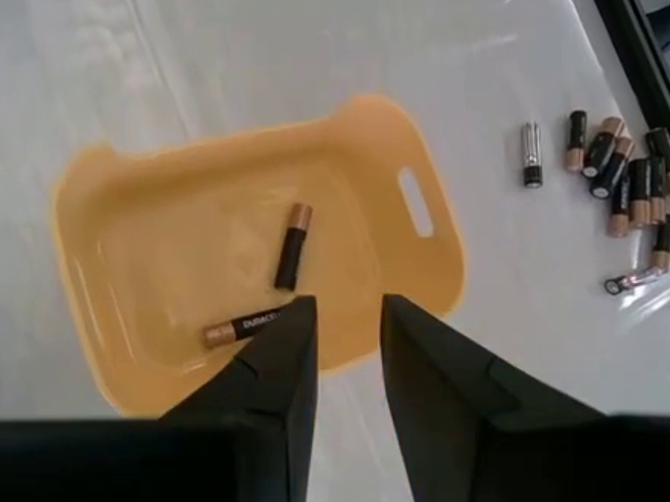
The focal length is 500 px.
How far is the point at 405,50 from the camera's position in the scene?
0.996 ft

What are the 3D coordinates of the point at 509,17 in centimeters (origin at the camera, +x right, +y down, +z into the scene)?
(12.0, -16.2, 34.5)

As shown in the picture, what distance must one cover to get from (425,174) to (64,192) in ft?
0.48

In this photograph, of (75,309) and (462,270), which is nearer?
(75,309)

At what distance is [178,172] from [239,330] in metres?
0.08

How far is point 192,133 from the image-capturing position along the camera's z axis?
24.0 cm

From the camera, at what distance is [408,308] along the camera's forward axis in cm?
9.8

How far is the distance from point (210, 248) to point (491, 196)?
0.580 ft

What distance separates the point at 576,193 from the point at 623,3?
160 mm

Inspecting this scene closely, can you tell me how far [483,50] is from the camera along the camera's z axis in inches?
12.95

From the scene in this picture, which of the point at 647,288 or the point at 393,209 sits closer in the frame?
the point at 393,209

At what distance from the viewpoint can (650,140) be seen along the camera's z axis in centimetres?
37.2

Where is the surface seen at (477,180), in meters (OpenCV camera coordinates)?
(0.087, -0.044, 0.307)

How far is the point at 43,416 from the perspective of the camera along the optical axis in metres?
0.19

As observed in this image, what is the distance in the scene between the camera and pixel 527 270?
0.31 metres

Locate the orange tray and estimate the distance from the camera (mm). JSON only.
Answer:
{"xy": [154, 257], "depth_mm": 219}

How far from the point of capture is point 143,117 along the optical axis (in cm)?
23.2

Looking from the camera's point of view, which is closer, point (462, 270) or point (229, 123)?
point (462, 270)
